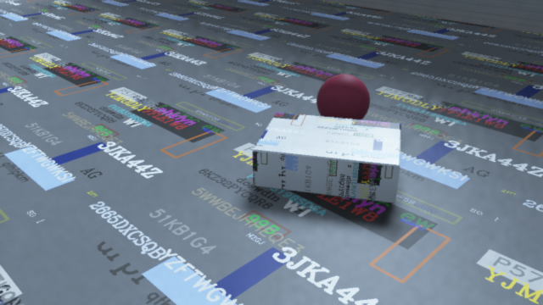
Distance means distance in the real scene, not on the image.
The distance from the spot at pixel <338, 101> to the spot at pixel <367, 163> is 0.09 m.
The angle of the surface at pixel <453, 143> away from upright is 90°.
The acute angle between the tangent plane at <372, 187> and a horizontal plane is 90°.
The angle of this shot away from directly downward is 63°.
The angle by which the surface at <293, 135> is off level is 0°.
